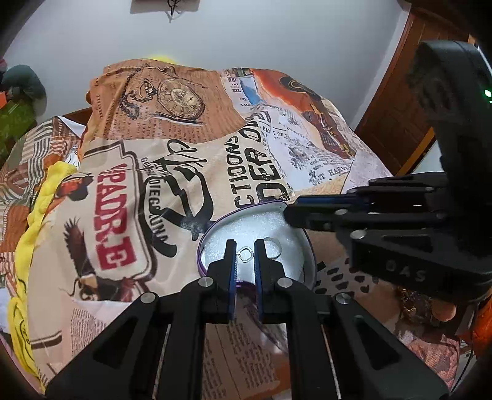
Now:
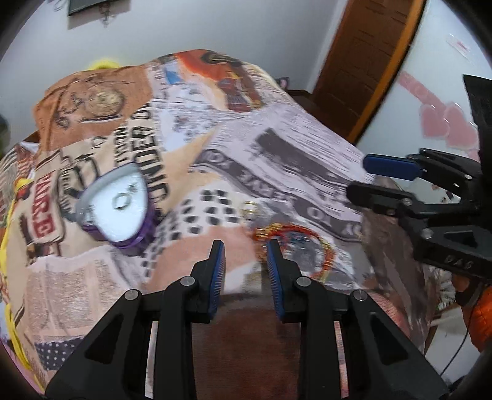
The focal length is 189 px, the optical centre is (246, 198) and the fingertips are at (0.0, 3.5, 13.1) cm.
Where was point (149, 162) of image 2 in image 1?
[277, 198]
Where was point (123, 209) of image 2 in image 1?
[274, 259]
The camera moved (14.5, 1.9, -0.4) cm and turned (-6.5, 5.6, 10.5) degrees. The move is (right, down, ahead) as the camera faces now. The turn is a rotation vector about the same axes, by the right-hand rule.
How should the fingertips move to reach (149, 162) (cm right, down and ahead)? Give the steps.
In image 1: (277, 198)
Lens distortion: too large to triangulate
Depth by eye ≈ 23.3 cm
Right of the camera ≈ -13.4 cm
Down from the camera ≈ -5.0 cm
From the fingertips = (right, down, depth) − fingertips = (-13.4, -5.0, 23.3) − (0.0, 3.5, 13.1) = (-13.4, -8.5, 10.2) cm
Between the fingers? no
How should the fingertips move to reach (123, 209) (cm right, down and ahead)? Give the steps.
In image 1: (274, 259)
Lens distortion: too large to triangulate
Depth by eye ≈ 16.7 cm
Right of the camera ≈ -12.9 cm
Down from the camera ≈ 1.2 cm
From the fingertips = (right, down, depth) − fingertips = (-12.9, 1.2, 16.7) − (0.0, 3.5, 13.1) = (-12.9, -2.3, 3.6) cm
Between the fingers? no
